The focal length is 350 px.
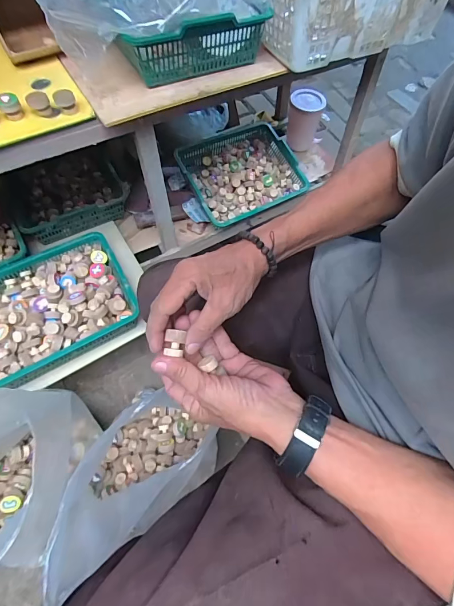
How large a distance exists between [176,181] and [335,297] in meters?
0.670

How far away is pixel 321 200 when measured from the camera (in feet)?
1.205

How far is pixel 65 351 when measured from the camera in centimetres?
63.3

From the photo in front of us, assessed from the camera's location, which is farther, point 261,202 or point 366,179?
point 261,202

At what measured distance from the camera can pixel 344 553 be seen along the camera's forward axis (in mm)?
307

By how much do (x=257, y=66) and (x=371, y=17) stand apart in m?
0.194

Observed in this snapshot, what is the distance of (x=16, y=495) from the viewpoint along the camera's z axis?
676mm

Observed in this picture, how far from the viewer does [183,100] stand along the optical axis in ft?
1.634

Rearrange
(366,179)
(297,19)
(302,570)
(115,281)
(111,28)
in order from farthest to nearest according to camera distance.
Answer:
(115,281)
(297,19)
(111,28)
(366,179)
(302,570)

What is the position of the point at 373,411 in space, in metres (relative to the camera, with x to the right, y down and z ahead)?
(0.149, 0.107, 0.359)

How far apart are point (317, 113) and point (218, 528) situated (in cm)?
95.9

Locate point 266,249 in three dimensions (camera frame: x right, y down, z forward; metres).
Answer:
(0.041, -0.056, 0.352)

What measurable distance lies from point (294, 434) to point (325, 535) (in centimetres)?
8.1

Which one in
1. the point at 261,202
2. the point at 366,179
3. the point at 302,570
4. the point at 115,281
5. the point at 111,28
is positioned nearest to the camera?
the point at 302,570

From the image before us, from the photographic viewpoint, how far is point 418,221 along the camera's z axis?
0.293 meters

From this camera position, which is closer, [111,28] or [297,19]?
[111,28]

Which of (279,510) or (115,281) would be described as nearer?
(279,510)

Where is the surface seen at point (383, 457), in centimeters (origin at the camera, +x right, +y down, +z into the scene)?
(13.6, 13.1, 31.0)

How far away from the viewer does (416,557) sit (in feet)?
0.927

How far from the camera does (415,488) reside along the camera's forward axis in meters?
0.292

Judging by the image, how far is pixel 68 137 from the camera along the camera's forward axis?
491 millimetres

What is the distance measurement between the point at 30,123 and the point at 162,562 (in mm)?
534
